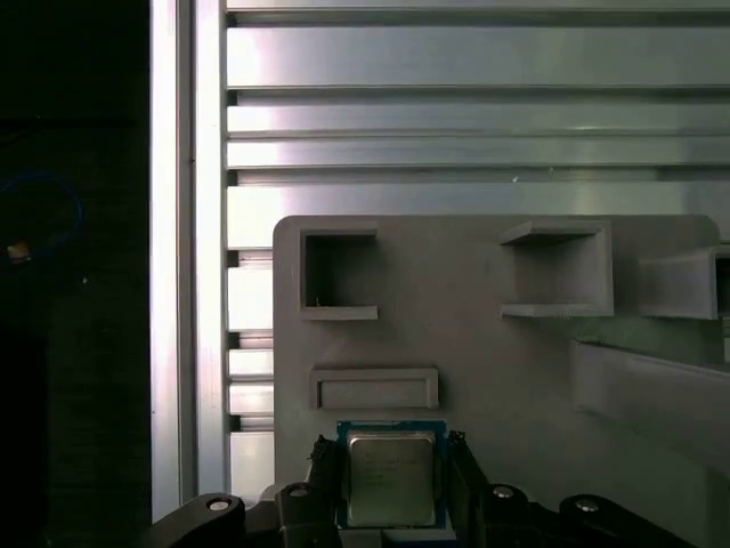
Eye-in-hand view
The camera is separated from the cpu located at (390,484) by 0.14 m.
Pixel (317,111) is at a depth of 0.22 m.
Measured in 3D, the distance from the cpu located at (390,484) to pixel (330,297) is 0.09 m.
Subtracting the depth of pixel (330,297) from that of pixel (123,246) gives 0.85 m.
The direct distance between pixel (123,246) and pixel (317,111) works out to 1.00 m.
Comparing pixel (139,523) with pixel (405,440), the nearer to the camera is pixel (405,440).
